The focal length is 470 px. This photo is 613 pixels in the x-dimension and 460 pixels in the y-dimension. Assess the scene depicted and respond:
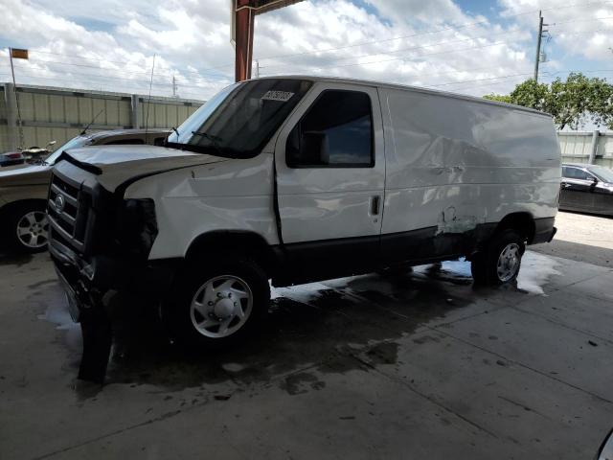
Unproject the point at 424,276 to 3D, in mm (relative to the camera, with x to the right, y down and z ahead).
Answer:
(1577, 619, 6238)

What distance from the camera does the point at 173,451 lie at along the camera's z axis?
2504 mm

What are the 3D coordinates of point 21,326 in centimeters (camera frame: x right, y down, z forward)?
(-245, 83, 403)

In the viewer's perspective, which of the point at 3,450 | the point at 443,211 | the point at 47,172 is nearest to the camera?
the point at 3,450

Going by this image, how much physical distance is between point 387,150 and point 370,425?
2.39 metres

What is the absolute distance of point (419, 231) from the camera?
468cm

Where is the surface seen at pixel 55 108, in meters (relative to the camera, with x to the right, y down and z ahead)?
(-10.16, -4.90, 18.92)

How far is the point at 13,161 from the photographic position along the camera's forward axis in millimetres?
9133

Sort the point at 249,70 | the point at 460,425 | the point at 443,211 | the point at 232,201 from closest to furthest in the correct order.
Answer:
1. the point at 460,425
2. the point at 232,201
3. the point at 443,211
4. the point at 249,70

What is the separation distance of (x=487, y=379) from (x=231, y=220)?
2239 mm

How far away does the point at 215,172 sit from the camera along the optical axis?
336 cm

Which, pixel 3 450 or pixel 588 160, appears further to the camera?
pixel 588 160

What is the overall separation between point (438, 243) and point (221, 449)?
10.5 ft

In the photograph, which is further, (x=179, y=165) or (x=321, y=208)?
(x=321, y=208)

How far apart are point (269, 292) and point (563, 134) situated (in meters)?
22.2

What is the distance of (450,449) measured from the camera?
104 inches

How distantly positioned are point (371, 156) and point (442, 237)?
4.57 ft

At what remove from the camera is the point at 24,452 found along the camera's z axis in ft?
8.01

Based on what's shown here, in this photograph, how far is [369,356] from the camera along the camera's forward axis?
148 inches

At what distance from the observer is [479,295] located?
5512 millimetres

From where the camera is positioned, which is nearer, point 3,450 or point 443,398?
point 3,450

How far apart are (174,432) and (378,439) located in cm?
117

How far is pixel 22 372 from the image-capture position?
3258mm
